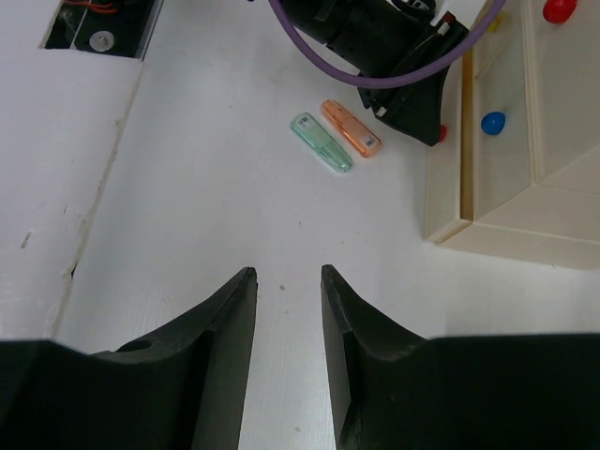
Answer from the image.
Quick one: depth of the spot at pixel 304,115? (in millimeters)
418 millimeters
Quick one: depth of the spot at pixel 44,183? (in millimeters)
388 millimeters
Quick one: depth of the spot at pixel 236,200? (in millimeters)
397 millimeters
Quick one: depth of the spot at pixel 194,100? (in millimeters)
431 millimeters
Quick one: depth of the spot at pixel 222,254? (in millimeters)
378 millimeters
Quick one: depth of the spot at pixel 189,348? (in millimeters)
71 millimeters
